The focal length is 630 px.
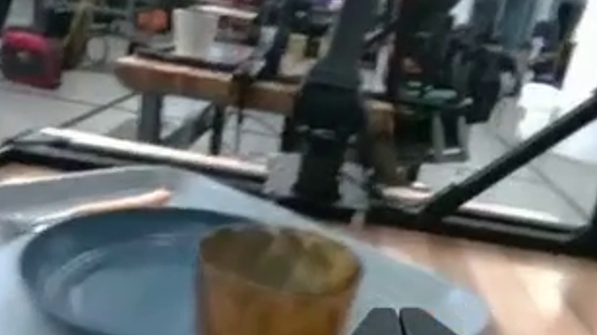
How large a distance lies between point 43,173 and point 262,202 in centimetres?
26.6

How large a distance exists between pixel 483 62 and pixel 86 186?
137.7 cm

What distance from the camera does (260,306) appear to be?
0.293m

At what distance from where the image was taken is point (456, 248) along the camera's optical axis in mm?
719

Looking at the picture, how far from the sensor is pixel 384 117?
70.38 inches

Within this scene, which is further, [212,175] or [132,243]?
[212,175]

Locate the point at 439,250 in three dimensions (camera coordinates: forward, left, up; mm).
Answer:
(703, -161, -96)

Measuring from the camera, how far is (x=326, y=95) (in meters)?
0.729

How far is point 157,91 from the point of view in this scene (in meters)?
1.832

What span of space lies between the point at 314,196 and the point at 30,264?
36.4cm

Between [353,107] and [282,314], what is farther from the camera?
[353,107]

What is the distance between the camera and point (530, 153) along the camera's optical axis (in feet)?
2.378

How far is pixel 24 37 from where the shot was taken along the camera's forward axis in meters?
5.299

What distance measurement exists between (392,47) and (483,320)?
1779 millimetres

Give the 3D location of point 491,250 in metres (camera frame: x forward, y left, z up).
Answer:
(0.728, -0.230, -0.099)

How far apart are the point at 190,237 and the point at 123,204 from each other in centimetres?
9.9

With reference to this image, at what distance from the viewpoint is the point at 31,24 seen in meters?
5.645

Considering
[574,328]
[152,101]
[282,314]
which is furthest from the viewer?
[152,101]

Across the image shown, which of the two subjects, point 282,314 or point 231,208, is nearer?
point 282,314

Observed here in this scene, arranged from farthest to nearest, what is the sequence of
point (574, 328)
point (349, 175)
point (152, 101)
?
point (152, 101) > point (349, 175) > point (574, 328)

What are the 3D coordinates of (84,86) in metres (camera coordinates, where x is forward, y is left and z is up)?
(5.429, 1.761, 0.659)

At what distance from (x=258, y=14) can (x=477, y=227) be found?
149.7 centimetres

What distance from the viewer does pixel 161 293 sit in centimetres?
50.4
